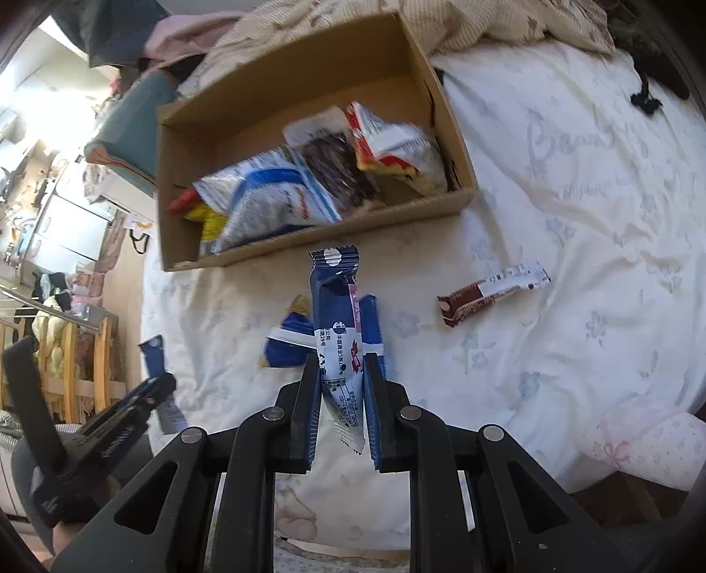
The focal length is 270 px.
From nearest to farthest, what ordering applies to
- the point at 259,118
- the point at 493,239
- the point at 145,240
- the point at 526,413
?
1. the point at 526,413
2. the point at 493,239
3. the point at 259,118
4. the point at 145,240

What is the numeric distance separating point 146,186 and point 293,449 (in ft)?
2.333

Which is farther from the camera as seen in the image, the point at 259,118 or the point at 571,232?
the point at 259,118

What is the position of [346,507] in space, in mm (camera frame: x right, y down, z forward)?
(4, 182, 178)

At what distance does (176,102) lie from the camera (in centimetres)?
23.6

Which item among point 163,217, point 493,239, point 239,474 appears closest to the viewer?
point 239,474

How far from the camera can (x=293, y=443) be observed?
2.61 inches

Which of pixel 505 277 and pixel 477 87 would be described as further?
pixel 477 87

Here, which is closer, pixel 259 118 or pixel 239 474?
pixel 239 474

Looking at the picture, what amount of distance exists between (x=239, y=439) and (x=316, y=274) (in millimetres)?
81

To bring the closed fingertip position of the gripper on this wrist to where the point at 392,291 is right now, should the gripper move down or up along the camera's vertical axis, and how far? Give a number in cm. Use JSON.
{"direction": "up", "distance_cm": 3.8}

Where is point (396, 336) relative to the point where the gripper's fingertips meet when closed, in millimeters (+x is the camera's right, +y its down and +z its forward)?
(42, -1, 85)

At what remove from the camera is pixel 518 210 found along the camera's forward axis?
0.634 feet

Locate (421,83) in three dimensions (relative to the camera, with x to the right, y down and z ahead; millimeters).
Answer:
(73, -191, 186)

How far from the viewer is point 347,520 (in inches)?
6.85

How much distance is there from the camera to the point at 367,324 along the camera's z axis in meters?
0.208

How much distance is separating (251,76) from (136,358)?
147.7cm

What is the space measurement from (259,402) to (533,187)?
331 millimetres

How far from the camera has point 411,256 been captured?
22.9 cm

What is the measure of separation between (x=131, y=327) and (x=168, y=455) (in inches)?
65.22

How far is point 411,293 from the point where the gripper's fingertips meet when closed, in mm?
112

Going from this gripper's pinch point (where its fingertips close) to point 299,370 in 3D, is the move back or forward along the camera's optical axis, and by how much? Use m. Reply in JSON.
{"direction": "forward", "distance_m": 0.107}

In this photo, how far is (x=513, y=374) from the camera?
6.53 inches

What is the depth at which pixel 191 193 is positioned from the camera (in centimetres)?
22.3

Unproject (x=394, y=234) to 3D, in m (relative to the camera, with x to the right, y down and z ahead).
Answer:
(0.048, -0.053, 0.241)

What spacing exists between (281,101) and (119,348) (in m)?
1.719

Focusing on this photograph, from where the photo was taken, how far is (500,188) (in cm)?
20.4
